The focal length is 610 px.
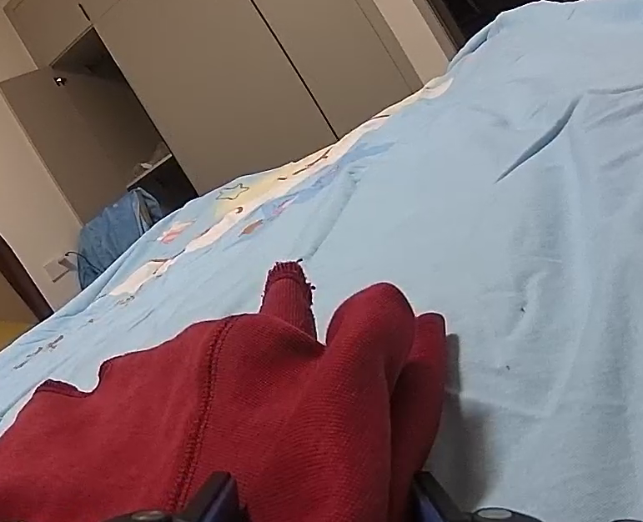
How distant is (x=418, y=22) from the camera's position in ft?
8.823

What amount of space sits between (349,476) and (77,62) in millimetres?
3759

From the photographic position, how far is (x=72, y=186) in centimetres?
308.1

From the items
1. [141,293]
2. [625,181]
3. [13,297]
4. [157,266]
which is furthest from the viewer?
[13,297]

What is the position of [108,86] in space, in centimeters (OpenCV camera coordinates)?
(-130.6, -111.5, 358.4)

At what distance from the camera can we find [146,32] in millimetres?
2991

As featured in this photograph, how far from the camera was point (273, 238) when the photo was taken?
649 mm

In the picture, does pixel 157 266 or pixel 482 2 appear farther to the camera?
pixel 482 2

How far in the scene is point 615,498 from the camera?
10.1cm

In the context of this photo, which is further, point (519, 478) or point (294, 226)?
point (294, 226)

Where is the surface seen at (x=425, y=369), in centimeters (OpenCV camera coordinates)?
(2.6, 2.7, 15.3)

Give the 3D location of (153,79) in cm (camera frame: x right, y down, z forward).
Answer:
(-87.2, -96.9, 306.7)

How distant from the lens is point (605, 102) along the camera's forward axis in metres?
0.304

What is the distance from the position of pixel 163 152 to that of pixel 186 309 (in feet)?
9.920

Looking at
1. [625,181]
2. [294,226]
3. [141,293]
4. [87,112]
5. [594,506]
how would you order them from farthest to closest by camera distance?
[87,112]
[141,293]
[294,226]
[625,181]
[594,506]

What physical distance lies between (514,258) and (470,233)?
5.7 cm

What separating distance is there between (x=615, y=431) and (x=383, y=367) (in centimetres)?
5.4

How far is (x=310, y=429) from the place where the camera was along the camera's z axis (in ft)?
0.404

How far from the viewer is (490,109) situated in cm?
53.7

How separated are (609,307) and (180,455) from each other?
0.123 metres

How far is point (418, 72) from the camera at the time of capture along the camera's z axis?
9.083 feet

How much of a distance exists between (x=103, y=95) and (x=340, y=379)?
3801 mm

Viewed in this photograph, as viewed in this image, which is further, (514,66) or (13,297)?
(13,297)
